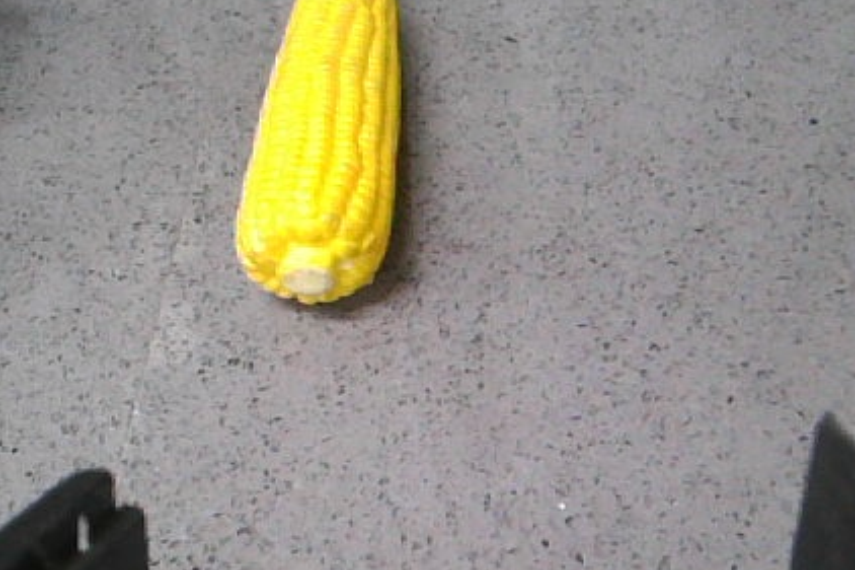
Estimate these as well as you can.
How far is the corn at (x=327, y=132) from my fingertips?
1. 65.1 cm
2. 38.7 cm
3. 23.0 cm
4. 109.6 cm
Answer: 3
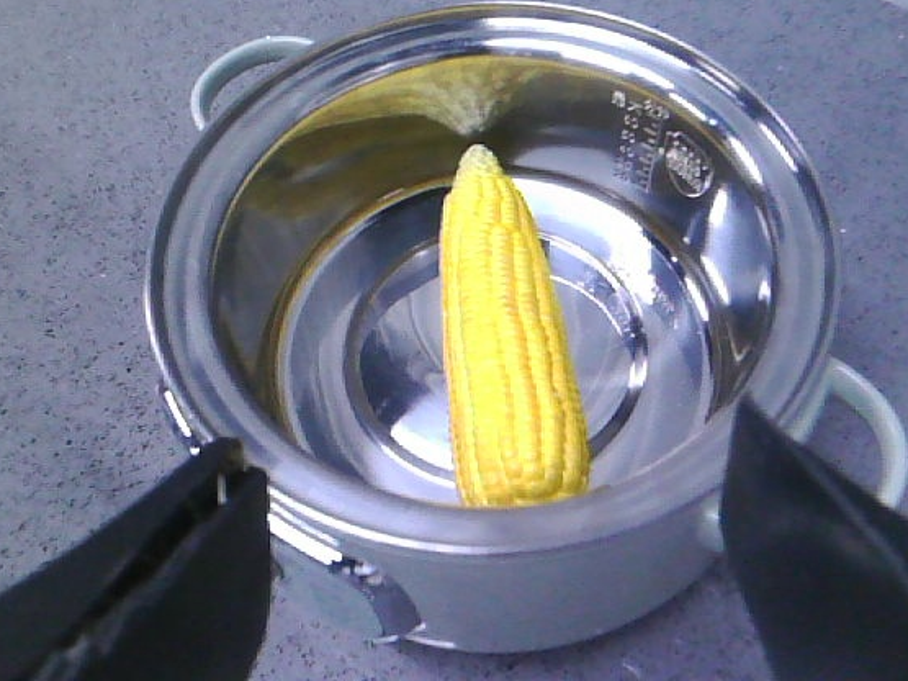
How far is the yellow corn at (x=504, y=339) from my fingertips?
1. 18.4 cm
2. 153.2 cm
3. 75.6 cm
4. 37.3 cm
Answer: 1
